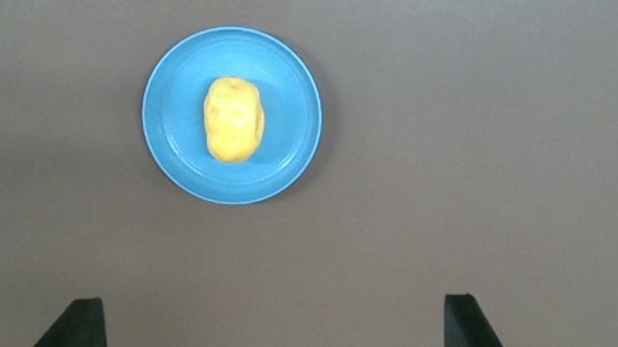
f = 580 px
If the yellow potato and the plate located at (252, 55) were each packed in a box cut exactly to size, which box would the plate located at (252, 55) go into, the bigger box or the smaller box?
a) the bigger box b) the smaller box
a
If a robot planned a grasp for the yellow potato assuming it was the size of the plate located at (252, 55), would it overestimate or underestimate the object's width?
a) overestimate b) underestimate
a
